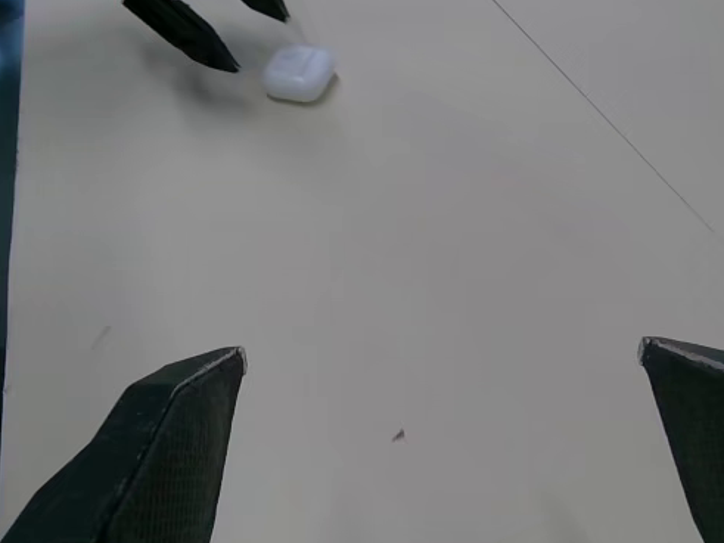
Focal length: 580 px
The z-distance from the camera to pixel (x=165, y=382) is 8cm.
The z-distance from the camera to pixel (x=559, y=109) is 42cm.
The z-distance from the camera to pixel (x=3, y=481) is 26cm.
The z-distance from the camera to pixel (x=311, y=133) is 40cm.
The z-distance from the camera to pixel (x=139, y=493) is 6cm.
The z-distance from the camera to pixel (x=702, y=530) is 8cm.
